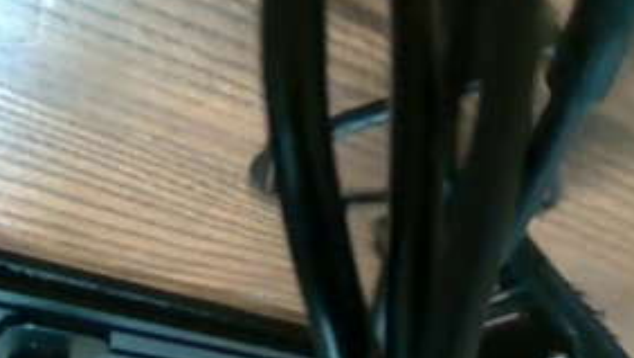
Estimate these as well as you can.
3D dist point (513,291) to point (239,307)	192 millimetres
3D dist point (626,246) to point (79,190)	276 millimetres
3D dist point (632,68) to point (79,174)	214 millimetres
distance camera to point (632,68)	272 millimetres
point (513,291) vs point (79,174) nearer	point (513,291)
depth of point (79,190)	291 millimetres
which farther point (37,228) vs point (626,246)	point (626,246)
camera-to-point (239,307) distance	376 millimetres
